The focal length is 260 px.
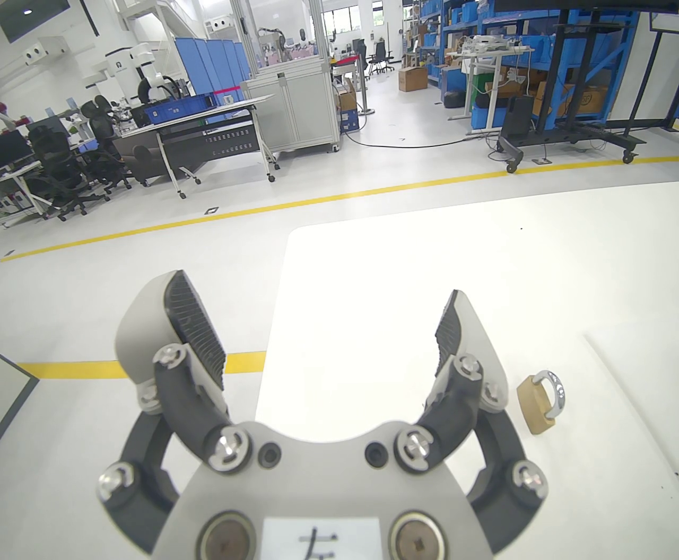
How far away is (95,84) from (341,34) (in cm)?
473.1

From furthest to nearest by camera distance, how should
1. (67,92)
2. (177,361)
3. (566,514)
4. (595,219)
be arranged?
(67,92), (595,219), (566,514), (177,361)

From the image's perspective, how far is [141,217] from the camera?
8.056ft

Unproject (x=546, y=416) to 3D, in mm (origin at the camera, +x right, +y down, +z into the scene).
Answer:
(186, 116, 205)

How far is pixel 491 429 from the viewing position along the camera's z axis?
75 millimetres

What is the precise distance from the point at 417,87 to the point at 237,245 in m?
4.697

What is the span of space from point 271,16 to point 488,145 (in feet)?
9.601

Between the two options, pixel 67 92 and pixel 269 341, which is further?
pixel 67 92

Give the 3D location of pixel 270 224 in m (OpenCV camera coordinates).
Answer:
(-0.446, -0.424, 1.893)

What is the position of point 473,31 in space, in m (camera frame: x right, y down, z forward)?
(1.661, -2.882, 2.676)

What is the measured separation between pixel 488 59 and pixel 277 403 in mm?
3344

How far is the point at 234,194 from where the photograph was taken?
2.437 meters

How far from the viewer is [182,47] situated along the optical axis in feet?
10.765

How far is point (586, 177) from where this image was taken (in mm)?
1705

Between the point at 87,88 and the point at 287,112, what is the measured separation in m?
2.454

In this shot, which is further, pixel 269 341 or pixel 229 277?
pixel 229 277

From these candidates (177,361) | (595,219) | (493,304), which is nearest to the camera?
(177,361)

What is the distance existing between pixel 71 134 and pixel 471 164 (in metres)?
4.663

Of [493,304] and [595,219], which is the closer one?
[493,304]

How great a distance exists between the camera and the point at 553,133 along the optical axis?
199.0cm

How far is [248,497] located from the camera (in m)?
0.052

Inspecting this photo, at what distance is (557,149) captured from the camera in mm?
2065

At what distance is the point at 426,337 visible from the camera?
311 mm
